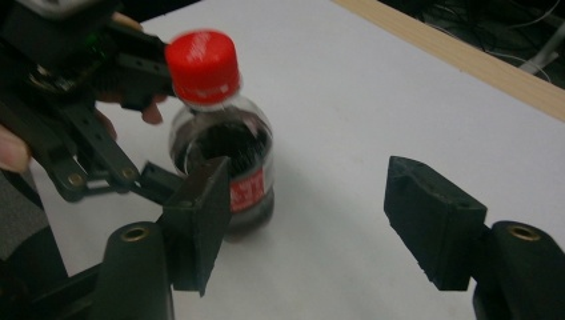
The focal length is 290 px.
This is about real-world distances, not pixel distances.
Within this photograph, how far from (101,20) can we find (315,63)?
1.021 feet

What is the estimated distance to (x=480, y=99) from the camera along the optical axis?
352mm

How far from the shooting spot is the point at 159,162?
1.016 feet

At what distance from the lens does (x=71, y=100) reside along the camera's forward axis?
145 millimetres

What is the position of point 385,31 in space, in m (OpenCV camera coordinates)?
(0.159, -0.196, 0.442)

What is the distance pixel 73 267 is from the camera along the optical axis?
247mm

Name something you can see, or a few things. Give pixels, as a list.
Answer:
- bottle [223,151]

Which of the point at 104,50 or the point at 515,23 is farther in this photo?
the point at 515,23

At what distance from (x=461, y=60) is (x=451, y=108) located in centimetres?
13.6

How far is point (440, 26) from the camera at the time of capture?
58.04 inches

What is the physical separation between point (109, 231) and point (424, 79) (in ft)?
1.31

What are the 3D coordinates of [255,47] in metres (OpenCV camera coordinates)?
(-0.039, -0.164, 0.423)

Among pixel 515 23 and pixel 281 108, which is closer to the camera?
pixel 281 108

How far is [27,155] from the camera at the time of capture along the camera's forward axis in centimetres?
13.4

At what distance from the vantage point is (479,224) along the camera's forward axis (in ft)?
0.23

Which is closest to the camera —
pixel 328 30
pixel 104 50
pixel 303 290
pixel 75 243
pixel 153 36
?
pixel 104 50

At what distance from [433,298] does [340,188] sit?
11.8cm

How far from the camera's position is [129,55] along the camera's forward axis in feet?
0.60
